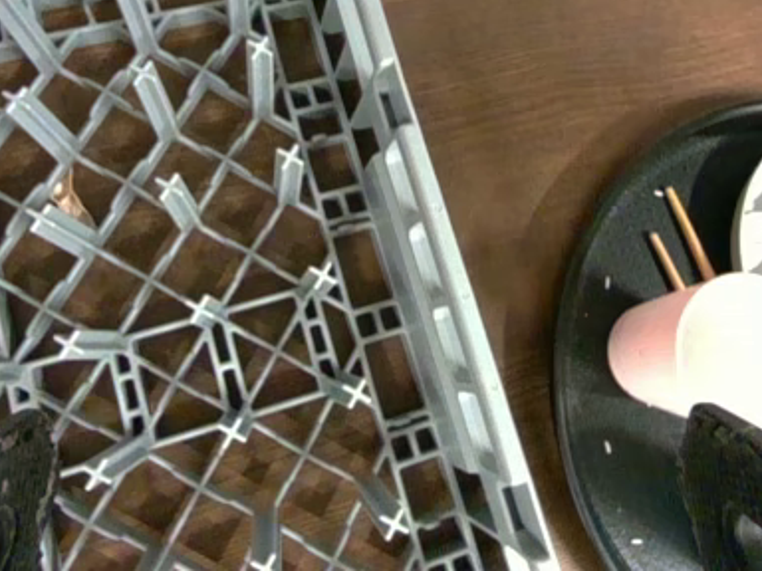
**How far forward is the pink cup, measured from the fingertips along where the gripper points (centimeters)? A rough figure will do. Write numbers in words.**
Seventeen centimetres

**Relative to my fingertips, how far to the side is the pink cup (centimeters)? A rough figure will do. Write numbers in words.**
Right: sixteen centimetres

